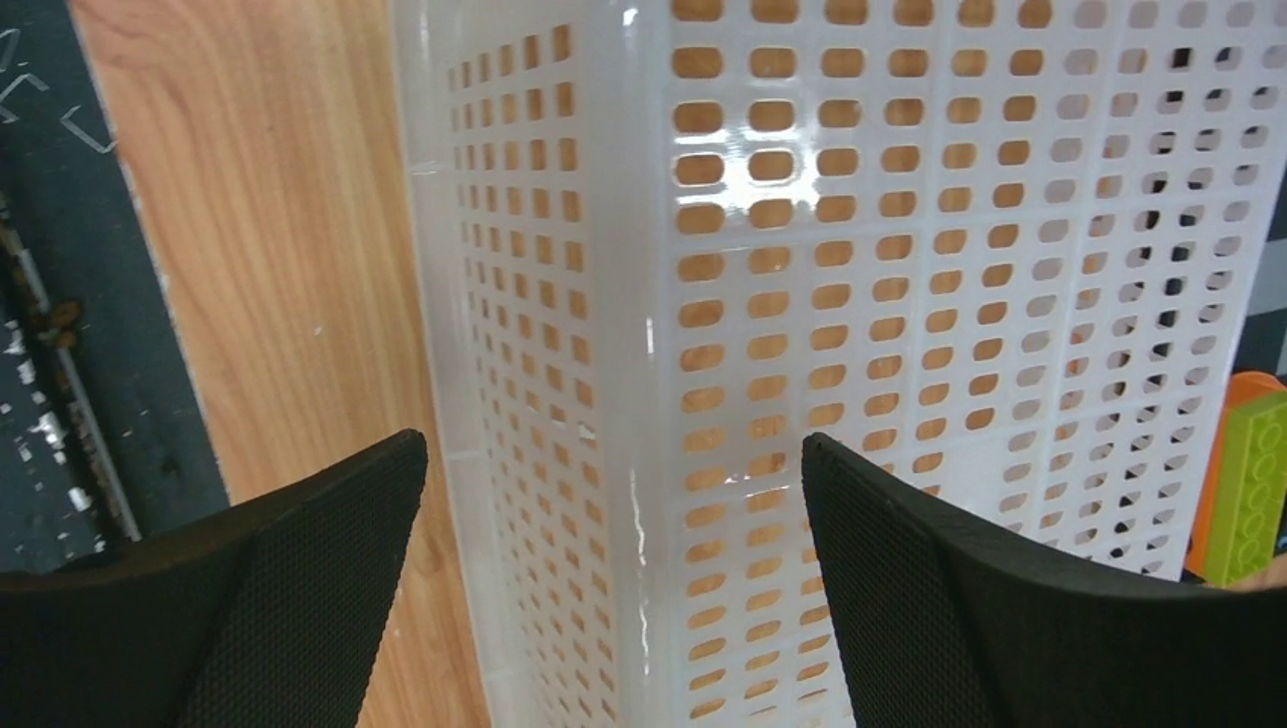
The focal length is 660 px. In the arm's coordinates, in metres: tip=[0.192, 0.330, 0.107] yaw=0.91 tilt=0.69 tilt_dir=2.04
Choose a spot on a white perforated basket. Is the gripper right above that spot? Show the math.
White perforated basket: at (873, 220)
Where the gripper would land: (611, 446)
Error right in the image: about 0.054 m
Error up in the image: about 0.051 m
Image right, in the arm's axes = (cos(yaw), sin(yaw)) = (cos(0.91), sin(0.91)) = (0.614, 0.790)
Image up, in the arm's axes = (-sin(yaw), cos(yaw)) = (-0.790, 0.614)
Move = error right * image right + error up * image up = 0.054 * (0.614, 0.790) + 0.051 * (-0.790, 0.614) = (-0.007, 0.074) m
New position = tip + move = (0.192, 0.330) + (-0.007, 0.074) = (0.185, 0.404) m
Distance to move = sqrt((-0.007)^2 + 0.074^2) = 0.074 m
Lined up (within 0.02 m)? 0.074 >= 0.02, so no
